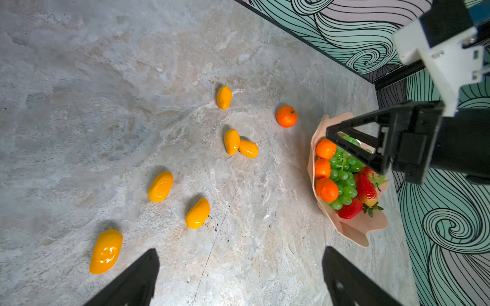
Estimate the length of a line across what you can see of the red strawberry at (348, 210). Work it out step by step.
Physical size ≈ 5.1 cm
Edges: (340, 217), (360, 201)
Size in the image = √((360 − 340)² + (217 − 201)²) = 26 px
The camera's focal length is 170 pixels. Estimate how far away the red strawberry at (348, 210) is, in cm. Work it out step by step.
Depth = focal length × physical size ÷ size in the image = 170 × 5.1 ÷ 26 = 33.3 cm
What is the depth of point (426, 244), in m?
0.532
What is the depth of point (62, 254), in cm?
17.3
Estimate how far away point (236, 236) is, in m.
0.265
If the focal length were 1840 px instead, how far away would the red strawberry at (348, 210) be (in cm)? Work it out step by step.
Depth = focal length × physical size ÷ size in the image = 1840 × 5.1 ÷ 26 = 360.9 cm
